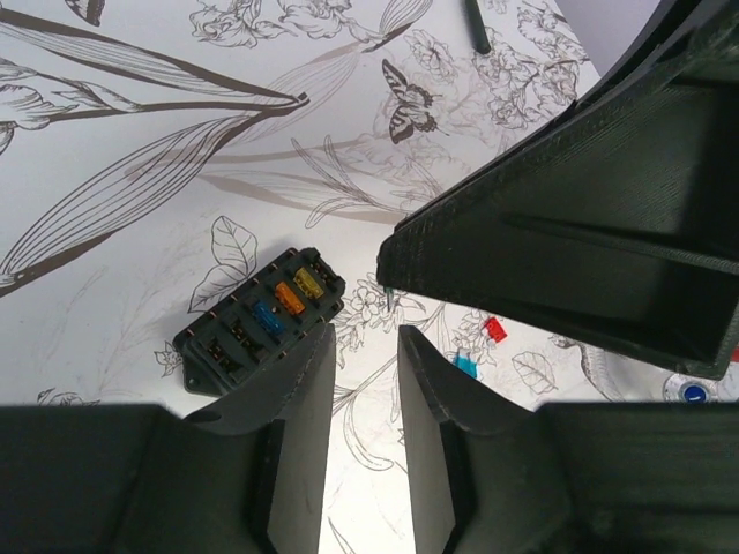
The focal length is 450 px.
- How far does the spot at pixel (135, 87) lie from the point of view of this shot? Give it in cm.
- About 28.8cm
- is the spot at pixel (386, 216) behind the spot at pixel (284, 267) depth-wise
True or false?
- True
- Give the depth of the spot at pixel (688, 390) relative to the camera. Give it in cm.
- About 37.5cm
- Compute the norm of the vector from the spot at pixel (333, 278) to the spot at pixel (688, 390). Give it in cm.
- About 32.1cm
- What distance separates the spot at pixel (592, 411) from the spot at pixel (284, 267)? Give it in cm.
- About 23.8cm
